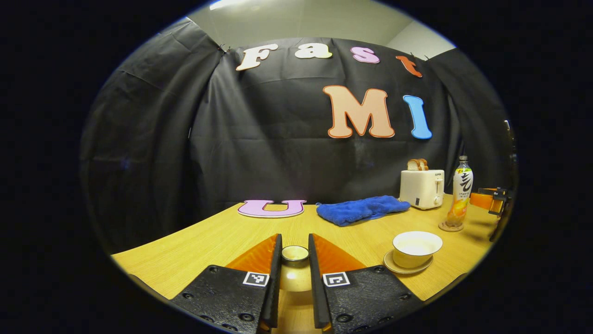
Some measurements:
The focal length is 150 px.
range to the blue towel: 0.435 meters.
